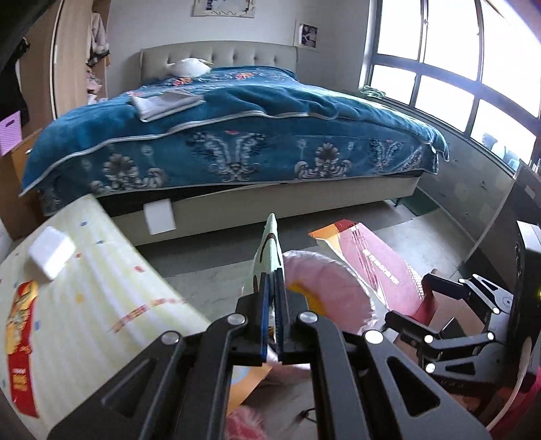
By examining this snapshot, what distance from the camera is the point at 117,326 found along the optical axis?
153mm

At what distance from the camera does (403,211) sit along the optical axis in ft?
3.762

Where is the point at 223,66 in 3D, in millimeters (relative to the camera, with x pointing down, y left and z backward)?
(-1701, 489, -1657)

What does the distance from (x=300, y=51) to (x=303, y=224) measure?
2.281m

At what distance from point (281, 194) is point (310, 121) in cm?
25.8

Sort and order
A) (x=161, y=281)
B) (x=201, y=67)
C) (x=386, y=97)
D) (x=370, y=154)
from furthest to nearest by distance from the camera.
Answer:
1. (x=386, y=97)
2. (x=201, y=67)
3. (x=370, y=154)
4. (x=161, y=281)

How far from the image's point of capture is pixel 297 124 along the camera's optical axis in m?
0.495

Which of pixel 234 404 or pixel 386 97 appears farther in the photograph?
pixel 386 97

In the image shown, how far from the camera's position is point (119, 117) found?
1.046ft

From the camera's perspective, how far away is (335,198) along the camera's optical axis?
2.618 feet

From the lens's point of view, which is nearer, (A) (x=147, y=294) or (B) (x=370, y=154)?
(A) (x=147, y=294)

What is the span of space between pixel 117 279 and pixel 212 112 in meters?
0.389

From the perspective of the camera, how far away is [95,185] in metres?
0.387

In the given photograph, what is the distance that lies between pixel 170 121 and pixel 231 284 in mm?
529

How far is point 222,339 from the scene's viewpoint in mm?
64

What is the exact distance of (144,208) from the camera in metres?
0.500

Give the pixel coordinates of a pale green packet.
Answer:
(269,250)

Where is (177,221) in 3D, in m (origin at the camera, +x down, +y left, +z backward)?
(-0.021, 0.278, -0.585)
